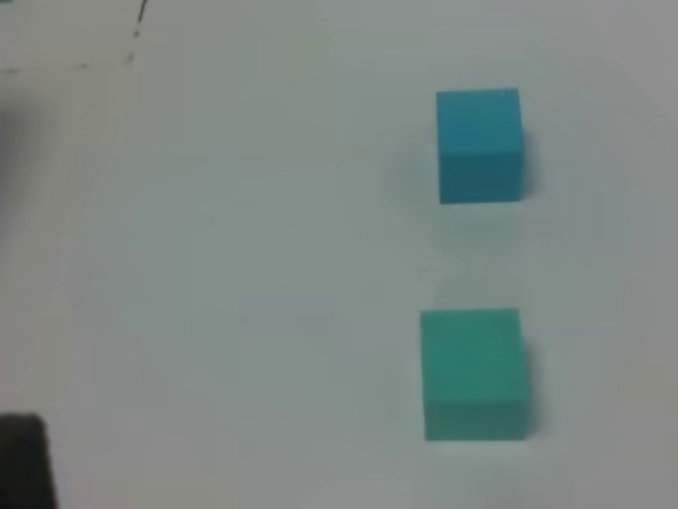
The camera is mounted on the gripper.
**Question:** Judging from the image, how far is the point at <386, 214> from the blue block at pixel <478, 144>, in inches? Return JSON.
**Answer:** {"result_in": 2.1}

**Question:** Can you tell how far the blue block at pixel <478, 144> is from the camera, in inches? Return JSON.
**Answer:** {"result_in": 14.9}

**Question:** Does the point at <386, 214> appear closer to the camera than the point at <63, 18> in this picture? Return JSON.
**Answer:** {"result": true}

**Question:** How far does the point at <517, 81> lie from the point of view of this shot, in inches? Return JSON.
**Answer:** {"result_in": 17.6}

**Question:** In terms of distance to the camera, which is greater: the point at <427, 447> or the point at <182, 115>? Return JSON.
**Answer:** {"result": "point at <182, 115>"}

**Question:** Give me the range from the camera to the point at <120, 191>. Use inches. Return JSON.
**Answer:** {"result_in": 16.7}

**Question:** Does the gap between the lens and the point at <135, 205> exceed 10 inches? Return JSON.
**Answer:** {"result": true}

